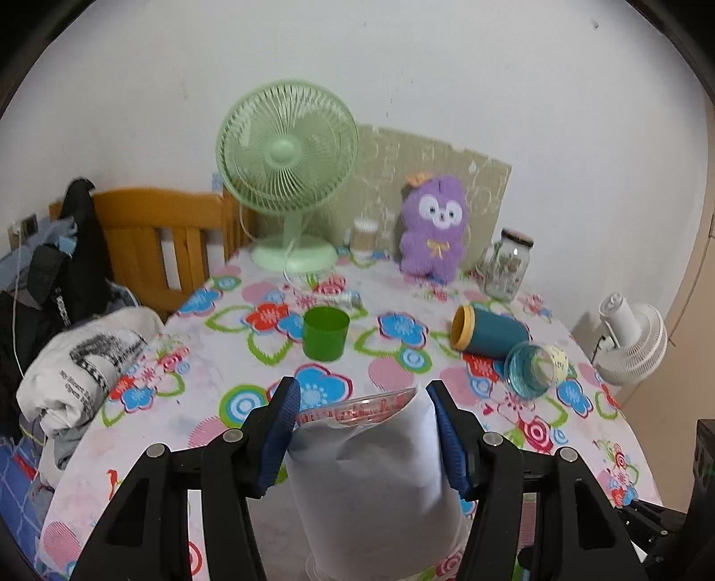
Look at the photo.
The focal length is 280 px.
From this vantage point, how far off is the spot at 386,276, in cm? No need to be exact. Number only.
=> 53
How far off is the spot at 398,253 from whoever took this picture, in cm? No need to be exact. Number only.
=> 64
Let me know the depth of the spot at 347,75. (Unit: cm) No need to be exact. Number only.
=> 41
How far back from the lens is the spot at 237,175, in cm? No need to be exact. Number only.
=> 35
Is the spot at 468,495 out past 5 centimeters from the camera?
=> Yes.
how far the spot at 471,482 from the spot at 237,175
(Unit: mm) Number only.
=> 443
